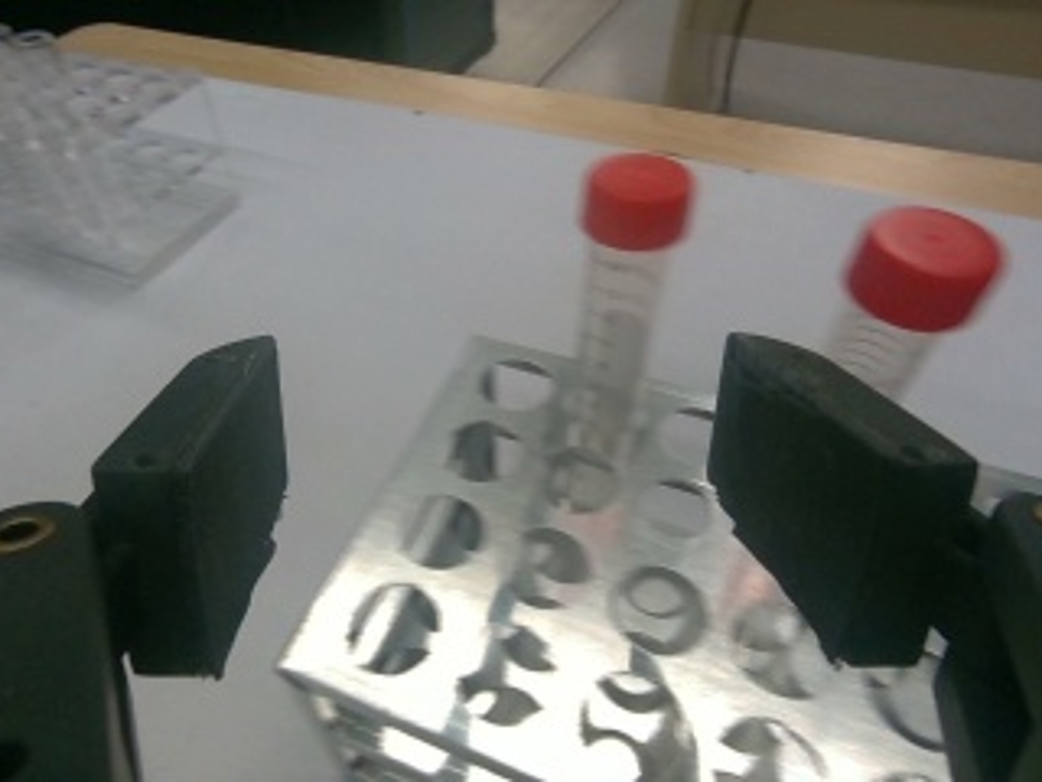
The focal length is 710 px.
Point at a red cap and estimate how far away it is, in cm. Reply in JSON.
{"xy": [926, 265], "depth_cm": 11.0}
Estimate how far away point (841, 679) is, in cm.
12.7
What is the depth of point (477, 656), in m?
0.134
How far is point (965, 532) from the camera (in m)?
0.072
